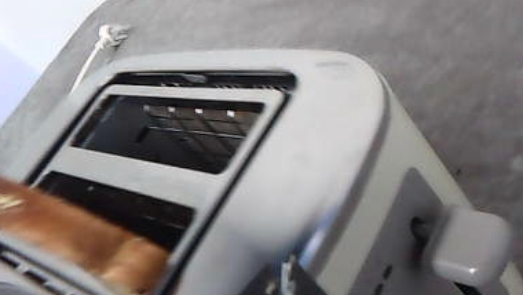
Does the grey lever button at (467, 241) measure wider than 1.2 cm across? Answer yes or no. yes
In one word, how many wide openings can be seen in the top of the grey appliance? Two
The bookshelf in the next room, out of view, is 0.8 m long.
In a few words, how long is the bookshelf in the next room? 0.8 m
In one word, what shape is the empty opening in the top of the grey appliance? Rectangular
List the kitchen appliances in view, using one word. Toaster
